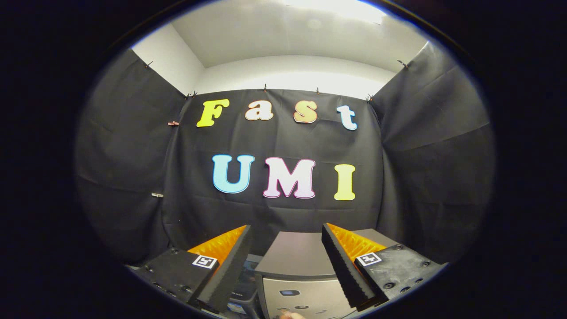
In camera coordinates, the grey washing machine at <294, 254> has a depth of 0.33 m.
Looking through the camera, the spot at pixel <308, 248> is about 0.38 m away.
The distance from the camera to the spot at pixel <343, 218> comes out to 0.91 m.
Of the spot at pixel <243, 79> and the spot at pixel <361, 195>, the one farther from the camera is the spot at pixel <243, 79>.
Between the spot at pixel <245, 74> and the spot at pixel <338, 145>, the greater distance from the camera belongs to the spot at pixel <245, 74>.
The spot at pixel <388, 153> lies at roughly 0.93 m from the camera.
